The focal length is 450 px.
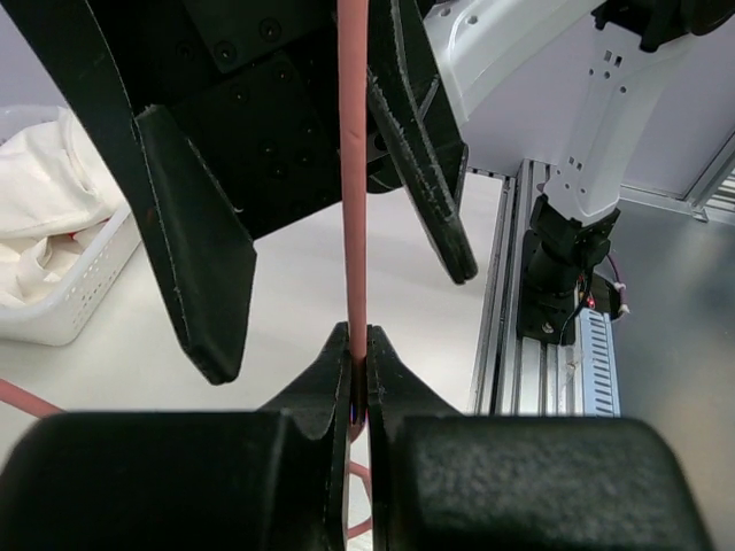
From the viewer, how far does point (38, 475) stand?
3.1 centimetres

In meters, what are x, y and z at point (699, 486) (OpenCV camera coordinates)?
(0.332, 0.208, 0.445)

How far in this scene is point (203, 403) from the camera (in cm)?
45.8

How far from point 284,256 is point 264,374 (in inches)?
7.16

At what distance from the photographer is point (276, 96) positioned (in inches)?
5.38

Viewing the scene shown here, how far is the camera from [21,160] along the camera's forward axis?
0.514 m

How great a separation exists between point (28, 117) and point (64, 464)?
77.7 centimetres

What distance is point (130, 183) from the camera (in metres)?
0.100

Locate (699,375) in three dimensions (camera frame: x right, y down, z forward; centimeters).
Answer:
(39.9, 11.6, 53.4)

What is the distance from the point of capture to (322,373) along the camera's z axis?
0.326 ft

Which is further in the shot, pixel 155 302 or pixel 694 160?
pixel 694 160

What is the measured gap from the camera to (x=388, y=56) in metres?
0.094

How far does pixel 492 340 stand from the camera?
21.45 inches

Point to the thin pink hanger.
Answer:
[354,172]

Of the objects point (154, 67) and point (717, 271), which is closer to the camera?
point (154, 67)

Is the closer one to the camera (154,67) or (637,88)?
(154,67)

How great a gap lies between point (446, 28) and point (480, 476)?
26.8 cm

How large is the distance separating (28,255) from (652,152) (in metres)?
0.899
